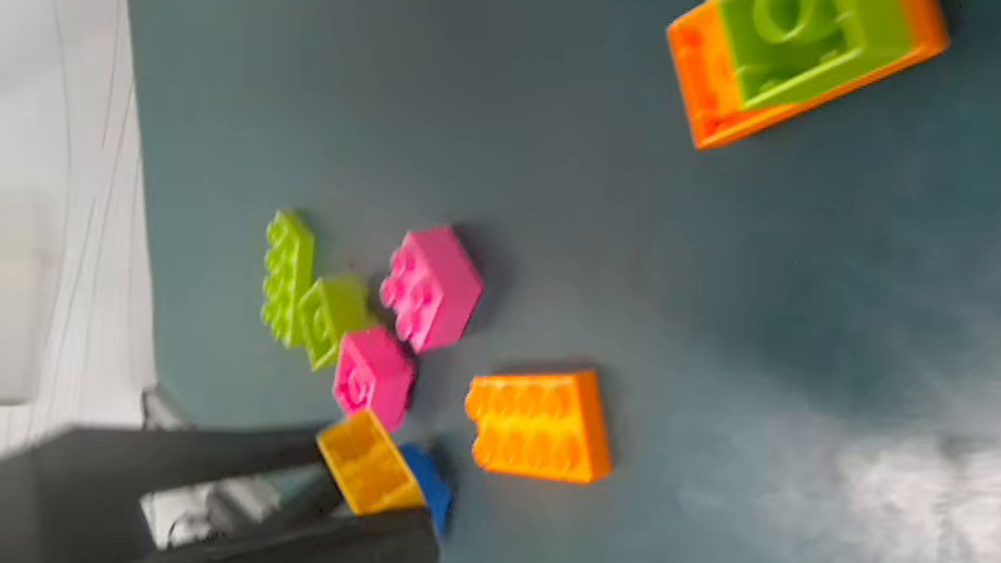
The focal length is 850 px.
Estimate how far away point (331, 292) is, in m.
0.401
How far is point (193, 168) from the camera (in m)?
0.617
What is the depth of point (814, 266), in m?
0.212
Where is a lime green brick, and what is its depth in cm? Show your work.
Location: (286, 237)
Edge pixels: (285, 345), (292, 213)
Size in the image = sqrt((292 - 285)^2 + (345 - 213)^2) = 132 px
True size: about 7.1 cm
Depth = focal length * true size / size in the image = 850 * 7.1 / 132 = 45.7 cm
